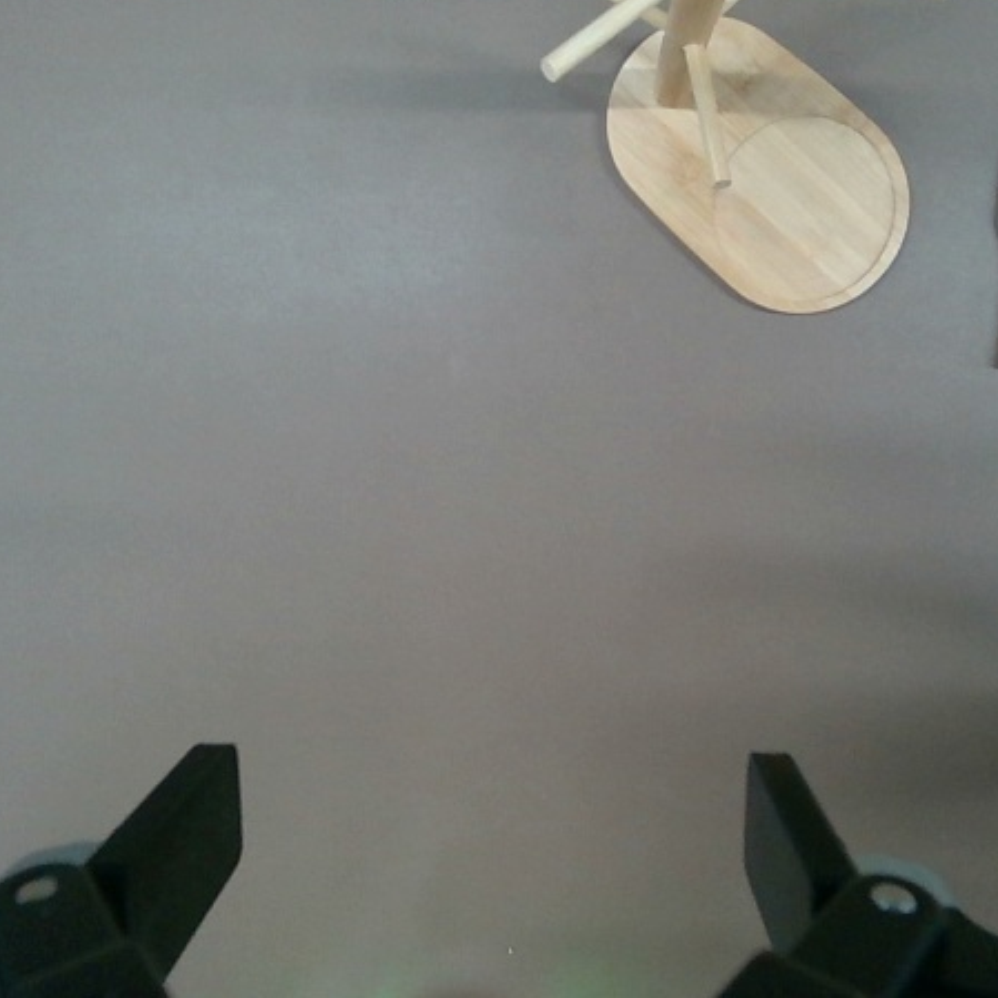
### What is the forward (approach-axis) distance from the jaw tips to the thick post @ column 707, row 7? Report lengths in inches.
9.9

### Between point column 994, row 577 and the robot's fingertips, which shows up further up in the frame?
point column 994, row 577

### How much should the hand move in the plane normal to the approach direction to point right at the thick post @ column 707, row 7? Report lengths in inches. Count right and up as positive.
(3.3, 10.0)

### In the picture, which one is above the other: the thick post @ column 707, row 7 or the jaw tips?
the thick post @ column 707, row 7

